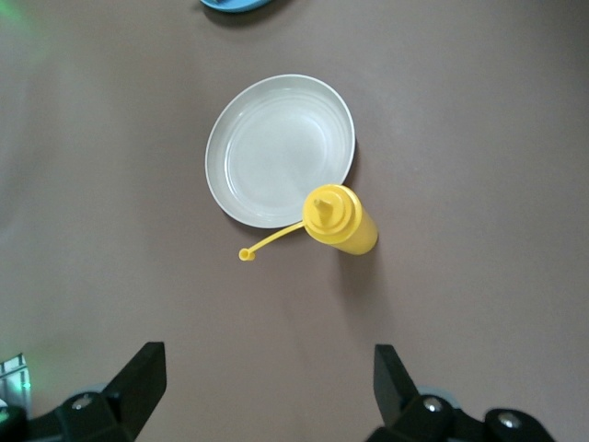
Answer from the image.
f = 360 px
Q1. Which one is farther, camera-wise: the yellow squeeze bottle near (340, 220) or the spot at pixel (111, 262)?
A1. the spot at pixel (111, 262)

Q2. What's the distance from my viewpoint to the spot at pixel (439, 277)? Give it in millimetres.
A2. 368mm

Q3. Is the beige plate near (277, 152) set back farther from the camera than the spot at pixel (101, 166)?
A3. no

Q4. How much distance separates the camera from the spot at pixel (41, 370)? Give it in millimetres.
A4. 527mm

Q5. What's the camera's distance to the spot at pixel (102, 74)? Give it in millimetres.
A5. 611mm

Q6. how far away is the spot at pixel (79, 144) from the yellow squeeze bottle near (340, 220)
Give it in millimetres.
A6. 537mm

Q7. In this picture, how far from the camera is the spot at pixel (79, 144)? Give it in millimetres.
A7. 596mm

Q8. What distance is there between the beige plate near (277, 152) and the spot at pixel (102, 74)? Give it in millimetres.
A8. 385mm

